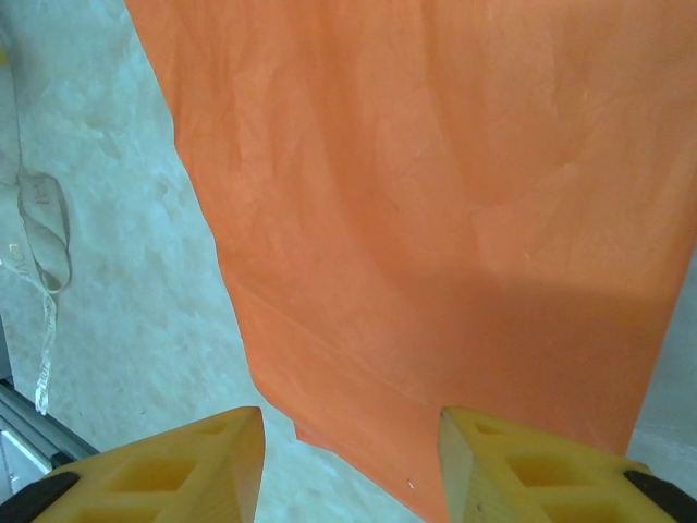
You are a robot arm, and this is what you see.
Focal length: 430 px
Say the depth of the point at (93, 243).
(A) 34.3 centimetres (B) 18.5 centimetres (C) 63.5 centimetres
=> (A)
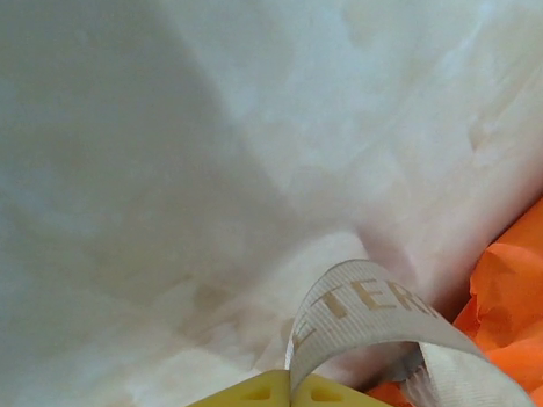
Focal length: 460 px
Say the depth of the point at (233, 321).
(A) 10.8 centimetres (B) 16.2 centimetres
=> (A)
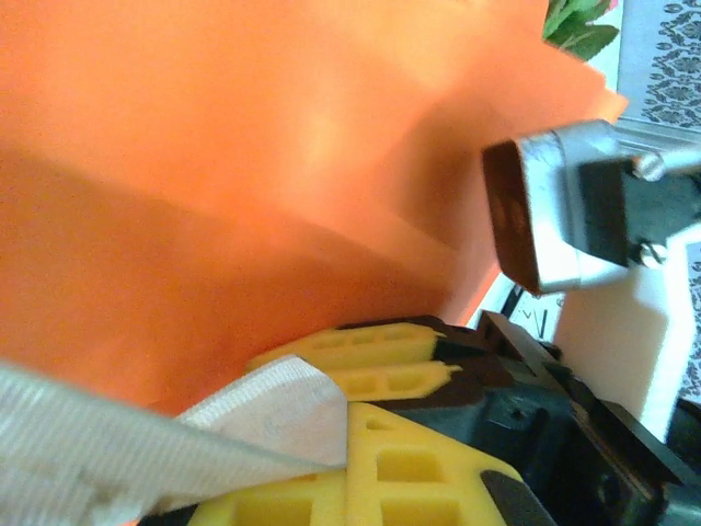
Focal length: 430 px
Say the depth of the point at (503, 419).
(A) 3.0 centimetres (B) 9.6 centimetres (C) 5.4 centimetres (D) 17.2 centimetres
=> (B)
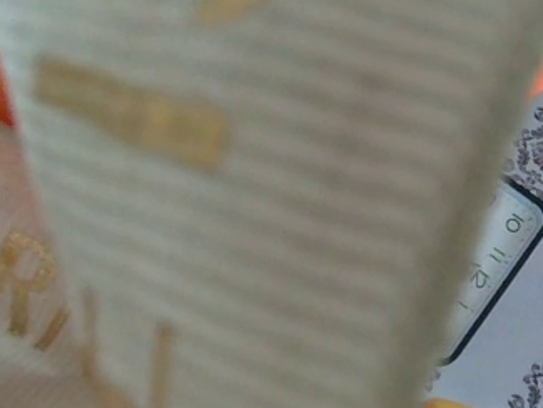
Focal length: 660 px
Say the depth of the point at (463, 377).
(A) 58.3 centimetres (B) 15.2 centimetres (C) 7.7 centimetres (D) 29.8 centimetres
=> (A)
